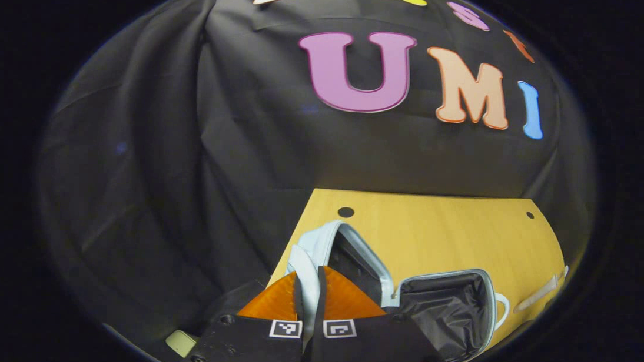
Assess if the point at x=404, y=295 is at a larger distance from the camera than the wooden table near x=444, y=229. No
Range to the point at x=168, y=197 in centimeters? About 43.9 cm
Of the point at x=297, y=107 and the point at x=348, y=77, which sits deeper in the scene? The point at x=297, y=107
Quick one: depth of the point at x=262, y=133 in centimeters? About 61.9 cm
